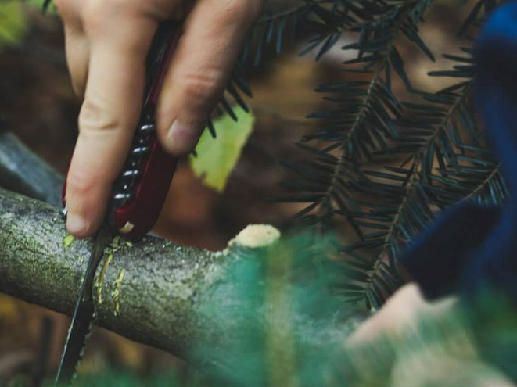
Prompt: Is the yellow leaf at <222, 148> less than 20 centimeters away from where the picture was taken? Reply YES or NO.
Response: NO

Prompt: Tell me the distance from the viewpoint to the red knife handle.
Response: The red knife handle sits 36.8 centimeters from the camera.

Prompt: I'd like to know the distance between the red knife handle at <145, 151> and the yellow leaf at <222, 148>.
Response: The distance separating the red knife handle at <145, 151> and the yellow leaf at <222, 148> is roughly 15.1 centimeters.

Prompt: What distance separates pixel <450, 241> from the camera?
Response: Measured from the camera, pixel <450, 241> is 28.4 centimeters away.

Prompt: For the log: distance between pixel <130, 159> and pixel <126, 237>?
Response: Between pixel <130, 159> and pixel <126, 237>, the distance is 2.9 centimeters.

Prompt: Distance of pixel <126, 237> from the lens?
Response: Along the camera's viewing axis, pixel <126, 237> is 36.8 centimeters out.

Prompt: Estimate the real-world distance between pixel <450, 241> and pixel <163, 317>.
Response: From pixel <450, 241> to pixel <163, 317> it is 10.6 centimeters.

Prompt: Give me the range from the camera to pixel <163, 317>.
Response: The camera is separated from pixel <163, 317> by 34.3 centimeters.

